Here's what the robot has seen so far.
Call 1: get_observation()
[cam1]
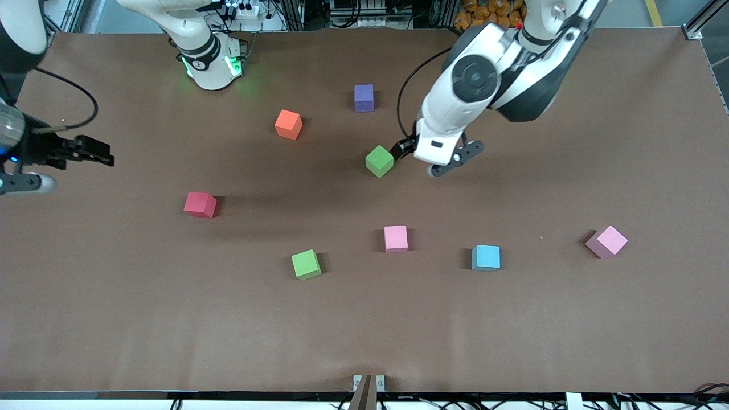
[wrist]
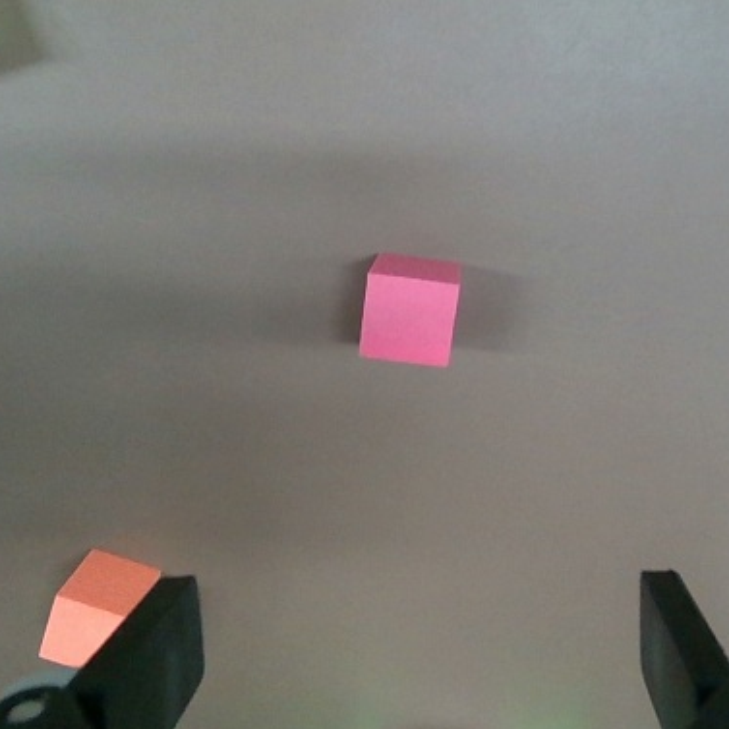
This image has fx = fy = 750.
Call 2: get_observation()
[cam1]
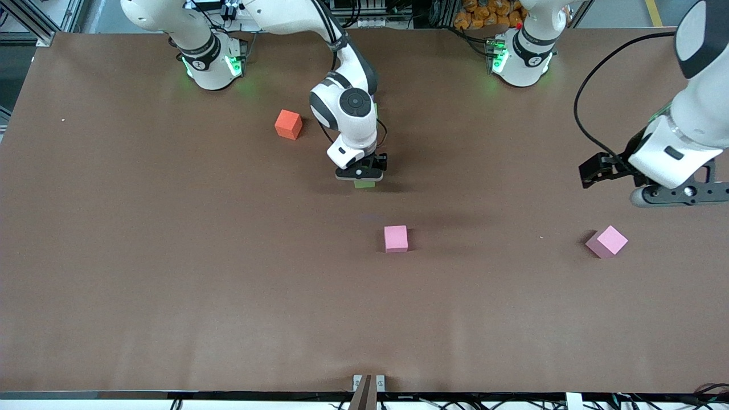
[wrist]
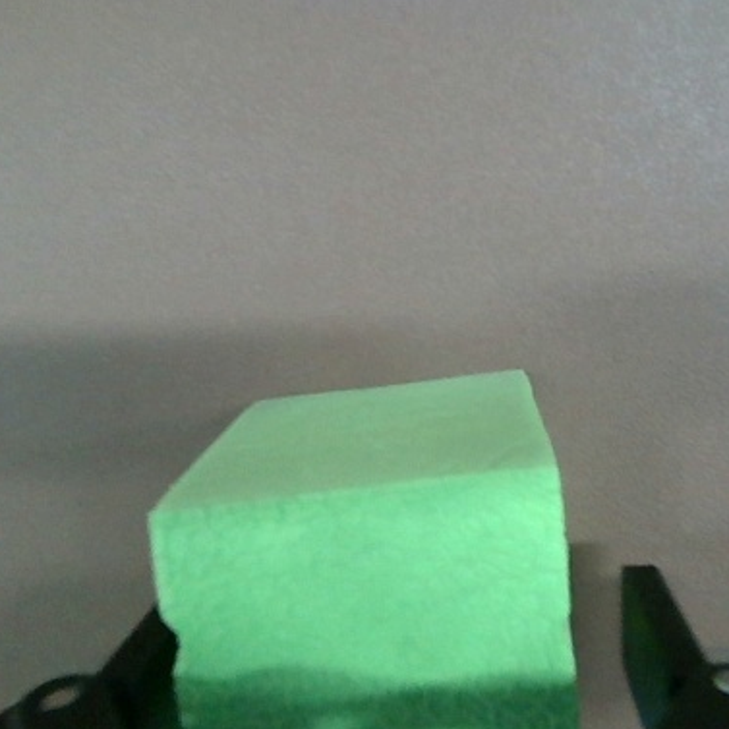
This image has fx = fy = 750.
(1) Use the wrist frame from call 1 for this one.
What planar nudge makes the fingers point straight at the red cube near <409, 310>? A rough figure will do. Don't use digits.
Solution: left: three centimetres / up: two centimetres
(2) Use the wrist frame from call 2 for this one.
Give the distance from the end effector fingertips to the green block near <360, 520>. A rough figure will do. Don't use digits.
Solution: six centimetres
